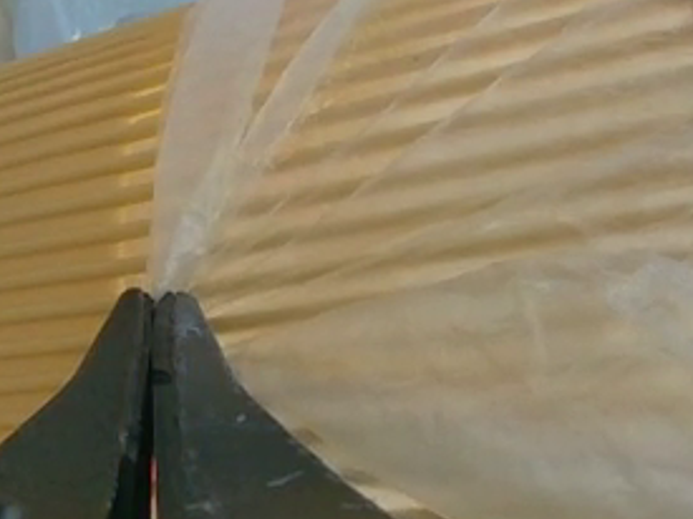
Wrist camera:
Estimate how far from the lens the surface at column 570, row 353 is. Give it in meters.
I'd say 0.135 m.

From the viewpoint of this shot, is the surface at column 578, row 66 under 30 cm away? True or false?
true

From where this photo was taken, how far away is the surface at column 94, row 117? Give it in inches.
It's 6.5 in away.

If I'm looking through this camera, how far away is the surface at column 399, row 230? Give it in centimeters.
Somewhere near 14.3 cm.

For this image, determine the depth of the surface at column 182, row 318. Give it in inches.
Around 5.2 in.

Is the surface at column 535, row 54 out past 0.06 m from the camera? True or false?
true

